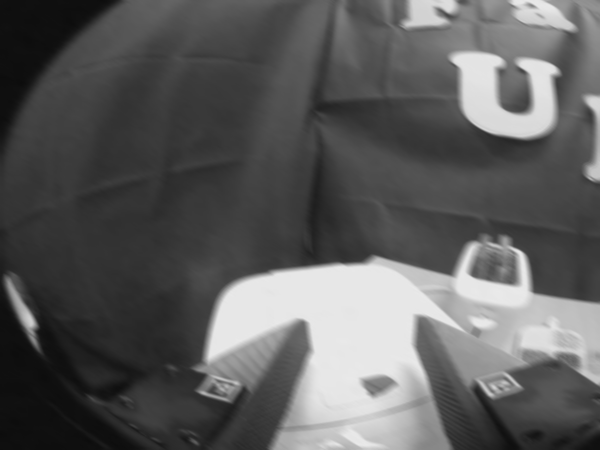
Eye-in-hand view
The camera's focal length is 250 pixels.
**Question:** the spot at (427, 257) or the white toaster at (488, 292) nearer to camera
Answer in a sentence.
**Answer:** Of the two, the spot at (427, 257) and the white toaster at (488, 292), the one nearest the camera is the white toaster at (488, 292).

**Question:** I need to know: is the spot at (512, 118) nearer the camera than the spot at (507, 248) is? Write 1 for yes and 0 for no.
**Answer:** 0

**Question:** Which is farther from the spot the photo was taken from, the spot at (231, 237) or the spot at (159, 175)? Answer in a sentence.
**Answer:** Between the spot at (231, 237) and the spot at (159, 175), the object deeper in the scene is the spot at (231, 237).

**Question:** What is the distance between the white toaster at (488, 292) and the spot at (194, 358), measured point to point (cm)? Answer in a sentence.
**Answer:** Taking depth into account, the white toaster at (488, 292) and the spot at (194, 358) are 106.3cm apart.

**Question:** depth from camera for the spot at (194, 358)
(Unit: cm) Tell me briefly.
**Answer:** The depth of the spot at (194, 358) is 82.4cm.

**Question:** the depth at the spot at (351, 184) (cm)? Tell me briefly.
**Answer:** The depth of the spot at (351, 184) is 83.6cm.

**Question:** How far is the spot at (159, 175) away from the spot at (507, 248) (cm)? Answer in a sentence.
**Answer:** Measured point to point, the spot at (159, 175) and the spot at (507, 248) are 86.7cm apart.

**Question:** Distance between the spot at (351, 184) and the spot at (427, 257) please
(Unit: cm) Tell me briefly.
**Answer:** Straight-line distance, the spot at (351, 184) to the spot at (427, 257): 38.8cm.

